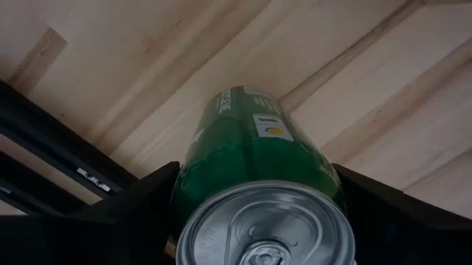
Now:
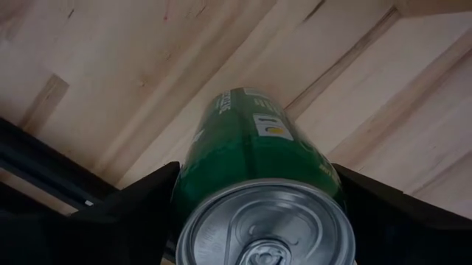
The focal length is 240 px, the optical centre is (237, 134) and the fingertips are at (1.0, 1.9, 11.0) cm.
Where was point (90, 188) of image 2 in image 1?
[85, 158]
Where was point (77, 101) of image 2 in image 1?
[75, 61]
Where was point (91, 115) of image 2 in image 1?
[89, 79]
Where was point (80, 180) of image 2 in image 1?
[76, 149]
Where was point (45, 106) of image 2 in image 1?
[39, 63]
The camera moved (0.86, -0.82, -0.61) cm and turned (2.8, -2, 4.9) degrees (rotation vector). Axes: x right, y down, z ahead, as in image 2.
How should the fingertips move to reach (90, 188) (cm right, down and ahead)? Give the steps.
In image 1: (85, 158)
Lens distortion: small
With the camera's turn undone = (85, 158) rotated by (-2.8, 2, -4.9) degrees = (98, 182)
Disparity in x = 98 - 90 = 8 px, too small to triangulate
Depth by eye ≈ 18.7 cm
Right of the camera ≈ -11.6 cm
Down from the camera ≈ 4.3 cm
Offset = (right, down, depth) - fingertips = (-11.6, 4.3, 18.7) - (1.0, 1.9, 11.0) = (-12.6, 2.4, 7.7) cm
Is that point where the fingertips would close? no
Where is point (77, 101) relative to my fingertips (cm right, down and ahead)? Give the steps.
In image 1: (75, 61)
Lens distortion: small
With the camera's turn undone = (75, 61) rotated by (-2.8, 2, -4.9) degrees = (84, 88)
Disparity in y = 88 - 101 = -13 px
Pixels from centre = 88 - 134 = -46 px
Depth = (focal length × move down - pixels from centre × move ahead) / disparity = (240 × (-0.82) - (-46) × (-0.61)) / (-13) = (-196.8 - 28.06) / (-13) = -224.86 / (-13) = 17.3 cm
Right of the camera ≈ -11.7 cm
Down from the camera ≈ -2.5 cm
Offset = (right, down, depth) - fingertips = (-11.7, -2.5, 17.3) - (1.0, 1.9, 11.0) = (-12.7, -4.4, 6.3) cm
Is that point where the fingertips would close? no
